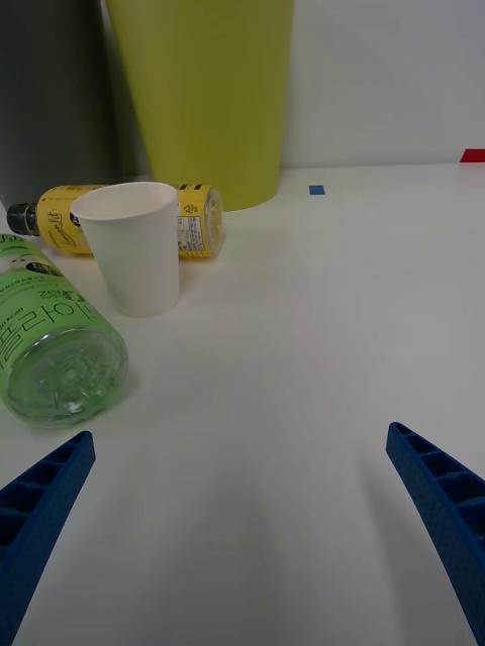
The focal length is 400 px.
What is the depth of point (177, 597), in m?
0.148
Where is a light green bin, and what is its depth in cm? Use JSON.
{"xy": [203, 91], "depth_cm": 38.5}
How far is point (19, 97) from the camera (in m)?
0.395
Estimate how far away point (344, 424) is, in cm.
20.9
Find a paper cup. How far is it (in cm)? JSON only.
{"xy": [131, 246], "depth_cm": 25.4}
